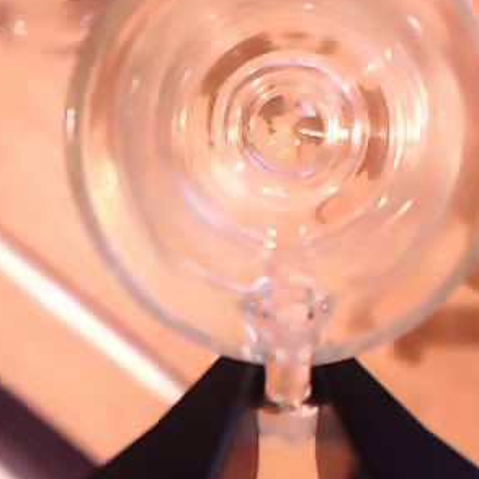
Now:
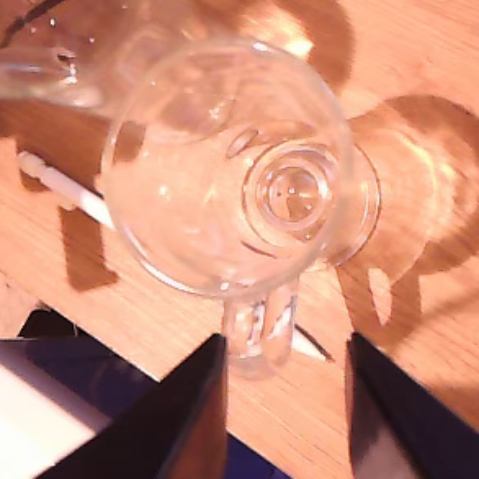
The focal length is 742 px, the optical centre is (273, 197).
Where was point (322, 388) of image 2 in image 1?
hidden
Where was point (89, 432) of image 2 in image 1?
out of view
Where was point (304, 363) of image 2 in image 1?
hidden
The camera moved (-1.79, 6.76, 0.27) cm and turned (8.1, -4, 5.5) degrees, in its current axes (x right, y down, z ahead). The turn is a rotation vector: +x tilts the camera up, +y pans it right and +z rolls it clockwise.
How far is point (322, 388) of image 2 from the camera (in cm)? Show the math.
In image 1: hidden, so can't triangulate
Depth ≈ 28.0 cm
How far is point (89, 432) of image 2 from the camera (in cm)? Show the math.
In image 1: out of view, so can't triangulate
Depth ≈ 29.8 cm
